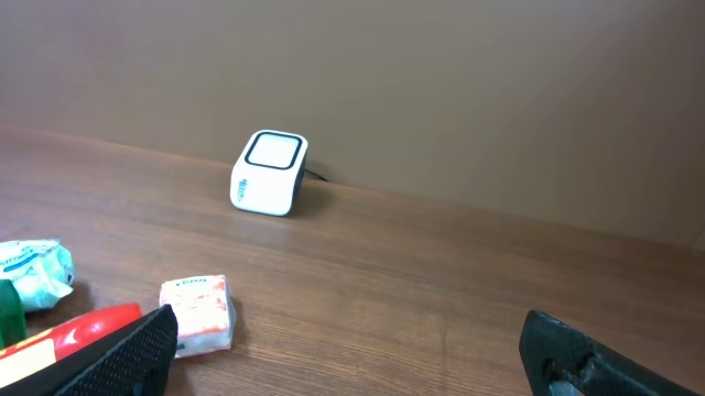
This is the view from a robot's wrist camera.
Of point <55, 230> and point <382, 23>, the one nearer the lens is point <55, 230>.
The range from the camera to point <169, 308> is 0.09 m.
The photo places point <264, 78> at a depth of 0.59 m.
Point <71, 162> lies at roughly 0.58 m from the camera.
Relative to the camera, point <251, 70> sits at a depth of 0.59 m.
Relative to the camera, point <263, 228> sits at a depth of 0.48 m.
